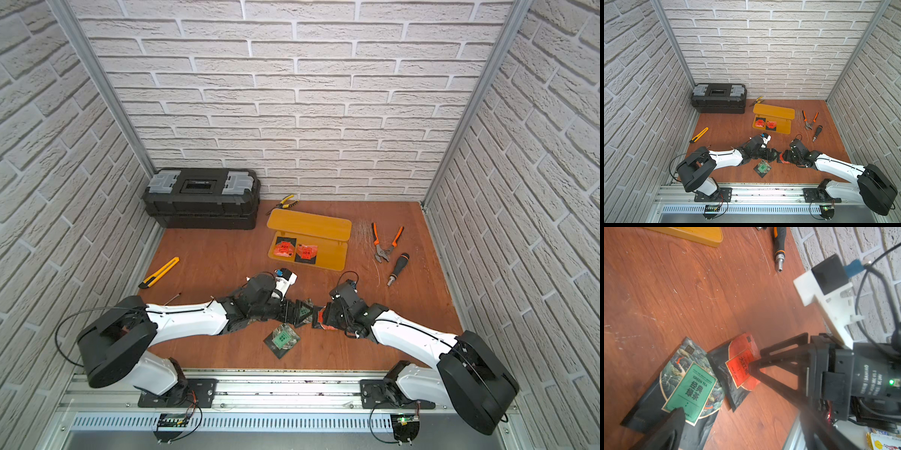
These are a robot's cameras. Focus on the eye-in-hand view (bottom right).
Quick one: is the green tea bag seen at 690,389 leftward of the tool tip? yes
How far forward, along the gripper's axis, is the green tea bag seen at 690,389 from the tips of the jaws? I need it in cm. around 4.1 cm
